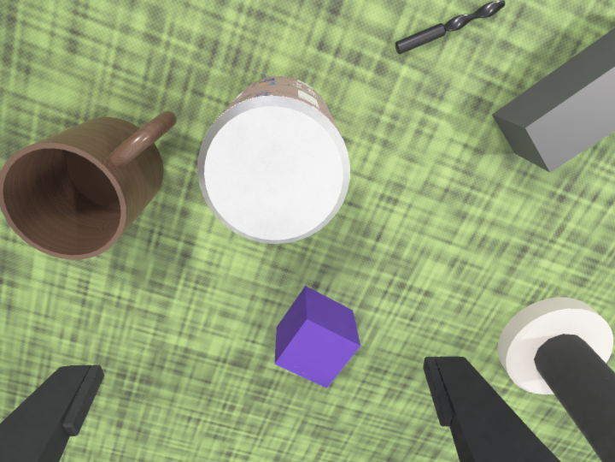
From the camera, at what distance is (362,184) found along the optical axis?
33.2cm

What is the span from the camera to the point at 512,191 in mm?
338

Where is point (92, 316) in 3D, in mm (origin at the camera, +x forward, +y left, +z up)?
(371, 178, -70)

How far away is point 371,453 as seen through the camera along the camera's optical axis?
44.5 cm

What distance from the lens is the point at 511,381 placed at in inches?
16.24

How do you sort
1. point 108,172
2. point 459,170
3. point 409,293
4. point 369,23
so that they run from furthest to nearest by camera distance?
point 409,293, point 459,170, point 369,23, point 108,172

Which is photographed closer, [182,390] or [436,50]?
[436,50]

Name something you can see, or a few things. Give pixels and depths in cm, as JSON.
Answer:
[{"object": "can", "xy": [274, 162], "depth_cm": 21.1}, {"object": "cube", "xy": [316, 337], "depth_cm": 32.9}, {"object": "mug", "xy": [77, 191], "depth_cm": 32.1}, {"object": "block", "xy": [564, 109], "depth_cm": 26.5}]

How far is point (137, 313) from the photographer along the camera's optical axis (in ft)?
1.219

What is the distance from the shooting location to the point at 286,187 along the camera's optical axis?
0.216 meters

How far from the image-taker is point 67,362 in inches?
15.33

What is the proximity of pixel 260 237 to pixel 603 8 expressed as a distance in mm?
267

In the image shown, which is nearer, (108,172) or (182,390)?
(108,172)

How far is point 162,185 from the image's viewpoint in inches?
12.91

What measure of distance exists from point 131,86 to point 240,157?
0.458 feet

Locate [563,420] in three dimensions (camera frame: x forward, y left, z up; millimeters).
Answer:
(434, -248, -183)

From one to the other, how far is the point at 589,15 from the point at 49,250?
14.43 inches

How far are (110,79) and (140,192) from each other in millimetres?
85
